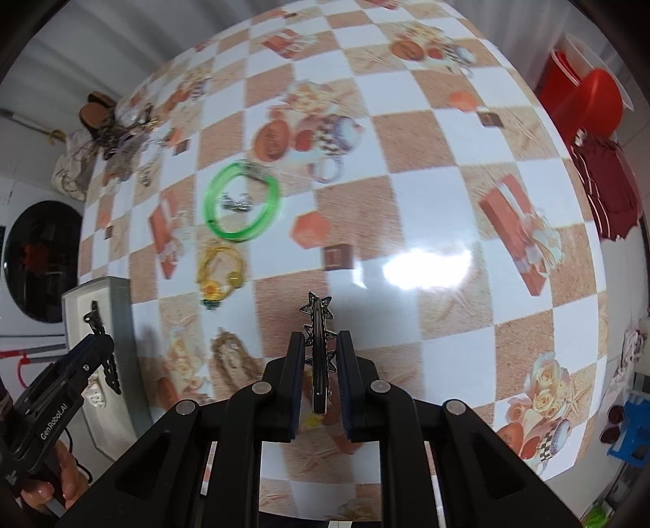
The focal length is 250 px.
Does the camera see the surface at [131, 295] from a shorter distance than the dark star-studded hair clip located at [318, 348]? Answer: No
